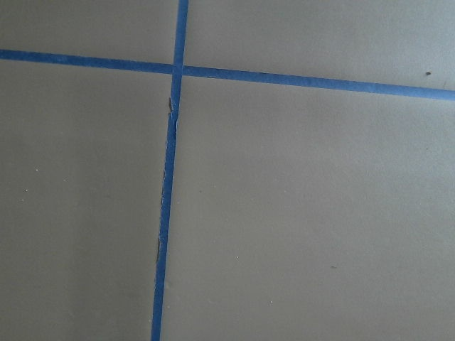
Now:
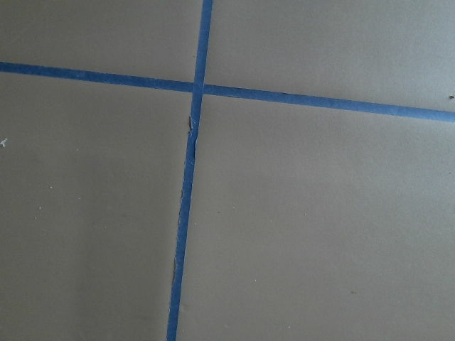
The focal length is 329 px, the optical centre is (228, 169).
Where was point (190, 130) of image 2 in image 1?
[170, 111]
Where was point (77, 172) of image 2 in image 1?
[62, 154]
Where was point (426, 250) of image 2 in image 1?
[405, 225]
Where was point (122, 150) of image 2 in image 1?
[105, 132]
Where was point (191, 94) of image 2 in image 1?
[171, 75]
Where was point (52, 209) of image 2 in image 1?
[39, 191]
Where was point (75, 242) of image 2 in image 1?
[62, 223]
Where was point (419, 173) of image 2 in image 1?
[396, 150]
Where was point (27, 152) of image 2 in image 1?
[12, 136]
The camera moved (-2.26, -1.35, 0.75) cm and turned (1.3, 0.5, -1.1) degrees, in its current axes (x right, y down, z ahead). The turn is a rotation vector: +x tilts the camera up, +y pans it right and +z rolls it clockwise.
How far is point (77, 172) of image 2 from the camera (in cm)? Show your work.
Same point in image 1: (62, 154)
Lens distortion: small
Without the rotation = (62, 154) rotated by (-1.3, -0.5, 1.1) degrees = (59, 158)
Disparity in x = 59 − 77 = -18 px
Pixels from centre = 59 − 228 = -169 px
Depth = (focal length × move right − pixels from centre × move ahead) / disparity = (329 × (-2.26) − (-169) × 0.75) / (-18) = (-743.54 − (-126.75)) / (-18) = -616.79 / (-18) = 34.3 cm
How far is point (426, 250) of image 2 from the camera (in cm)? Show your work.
Same point in image 1: (405, 225)
Lens distortion: small
Without the rotation = (405, 225) rotated by (-1.3, -0.5, 1.1) degrees = (401, 236)
Disparity in x = 401 − 426 = -25 px
Pixels from centre = 401 − 228 = 173 px
Depth = (focal length × move right − pixels from centre × move ahead) / disparity = (329 × (-2.26) − 173 × 0.75) / (-25) = (-743.54 − 129.75) / (-25) = -873.29 / (-25) = 34.9 cm
